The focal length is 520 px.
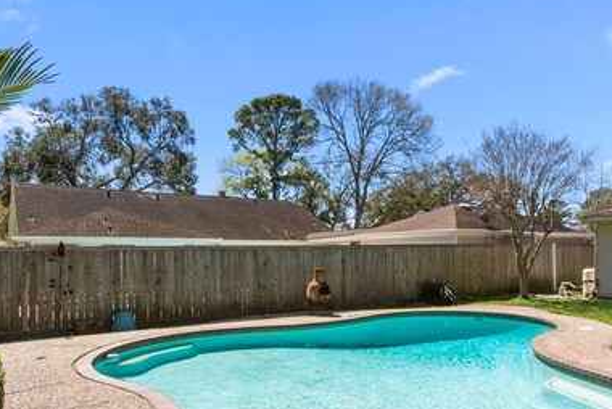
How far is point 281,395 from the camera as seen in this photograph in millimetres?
7078

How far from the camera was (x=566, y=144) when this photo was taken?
1678 centimetres

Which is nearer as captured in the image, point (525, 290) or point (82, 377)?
point (82, 377)

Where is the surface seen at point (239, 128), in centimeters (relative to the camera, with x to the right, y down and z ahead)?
(-476, -550, 3933)

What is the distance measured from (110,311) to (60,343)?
2022 millimetres

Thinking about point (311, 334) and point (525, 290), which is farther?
point (525, 290)

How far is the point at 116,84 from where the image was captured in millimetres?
37326

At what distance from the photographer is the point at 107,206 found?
954 inches

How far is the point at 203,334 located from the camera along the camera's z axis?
35.4 feet

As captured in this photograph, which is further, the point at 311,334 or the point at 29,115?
the point at 29,115

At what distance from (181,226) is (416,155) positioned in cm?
1893

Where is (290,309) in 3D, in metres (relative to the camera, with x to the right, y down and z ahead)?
(-0.39, 2.85, 13.97)

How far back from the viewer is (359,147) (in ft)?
122

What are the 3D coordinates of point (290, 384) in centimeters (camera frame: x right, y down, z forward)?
(-22, 271, 771)

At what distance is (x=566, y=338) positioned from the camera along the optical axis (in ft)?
28.9

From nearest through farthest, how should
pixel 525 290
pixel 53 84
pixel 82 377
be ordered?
pixel 53 84 < pixel 82 377 < pixel 525 290

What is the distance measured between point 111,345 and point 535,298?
12.7 metres

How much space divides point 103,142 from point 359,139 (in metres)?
17.3

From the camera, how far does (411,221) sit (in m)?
22.9

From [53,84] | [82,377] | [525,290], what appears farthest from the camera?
[525,290]

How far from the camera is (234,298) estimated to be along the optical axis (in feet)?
43.4

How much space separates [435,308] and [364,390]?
7444 mm

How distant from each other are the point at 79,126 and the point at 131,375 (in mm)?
31181
